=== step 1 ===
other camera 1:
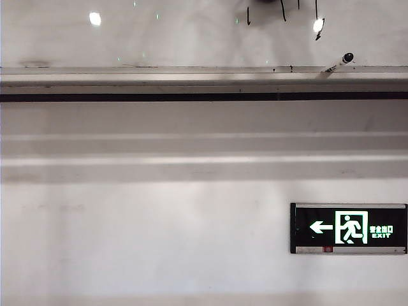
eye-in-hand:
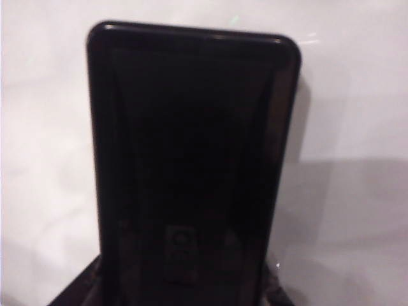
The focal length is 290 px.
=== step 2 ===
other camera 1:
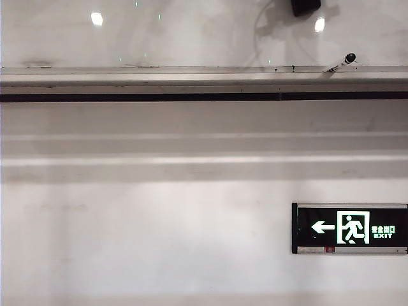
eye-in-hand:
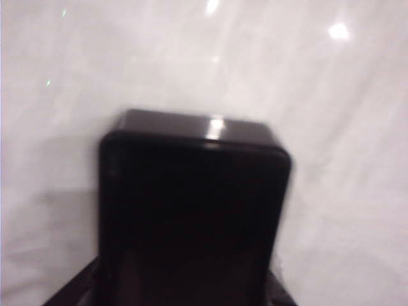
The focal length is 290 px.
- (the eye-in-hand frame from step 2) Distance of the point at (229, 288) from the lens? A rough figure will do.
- 4 in.
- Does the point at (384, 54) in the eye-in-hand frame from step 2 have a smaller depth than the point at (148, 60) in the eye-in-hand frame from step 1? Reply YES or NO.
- NO.
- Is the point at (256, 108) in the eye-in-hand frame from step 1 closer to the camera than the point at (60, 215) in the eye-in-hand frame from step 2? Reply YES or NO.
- YES.
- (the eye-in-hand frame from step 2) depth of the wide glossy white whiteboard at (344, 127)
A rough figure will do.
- 4 in.
